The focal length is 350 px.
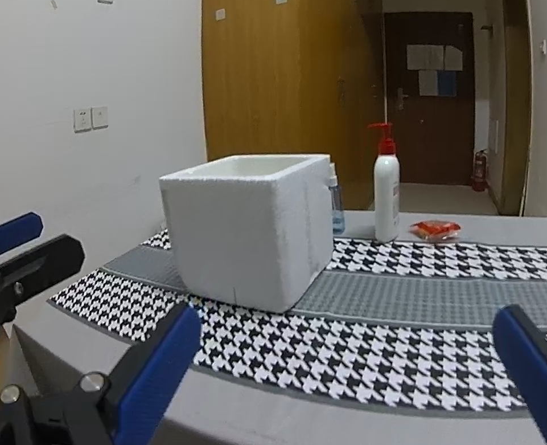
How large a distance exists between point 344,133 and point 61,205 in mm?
1825

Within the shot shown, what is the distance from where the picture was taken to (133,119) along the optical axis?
1.416 metres

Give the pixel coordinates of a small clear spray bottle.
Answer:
(336, 201)

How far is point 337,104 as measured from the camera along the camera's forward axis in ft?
6.922

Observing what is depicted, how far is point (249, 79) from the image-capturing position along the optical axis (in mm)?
1675

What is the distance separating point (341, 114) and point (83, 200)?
1676 millimetres

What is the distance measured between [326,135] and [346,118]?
444 millimetres

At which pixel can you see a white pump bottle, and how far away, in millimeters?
(385, 192), 544 millimeters

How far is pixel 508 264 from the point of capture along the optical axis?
1.420ft

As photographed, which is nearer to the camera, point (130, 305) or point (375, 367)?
point (375, 367)

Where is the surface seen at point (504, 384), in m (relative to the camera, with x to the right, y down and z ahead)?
(0.195, 0.149, 0.234)

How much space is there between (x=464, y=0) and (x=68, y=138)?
399.5cm

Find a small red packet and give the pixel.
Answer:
(436, 230)

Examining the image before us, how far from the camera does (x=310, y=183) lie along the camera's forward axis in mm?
434

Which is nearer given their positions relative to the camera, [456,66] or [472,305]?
[472,305]

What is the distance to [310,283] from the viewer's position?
0.463 metres

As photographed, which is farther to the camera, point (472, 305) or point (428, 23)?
point (428, 23)

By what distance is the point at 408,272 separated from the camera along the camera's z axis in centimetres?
46.6

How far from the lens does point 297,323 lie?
0.387 metres

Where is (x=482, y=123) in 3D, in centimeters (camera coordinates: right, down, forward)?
(231.7, -111.5, 329.3)
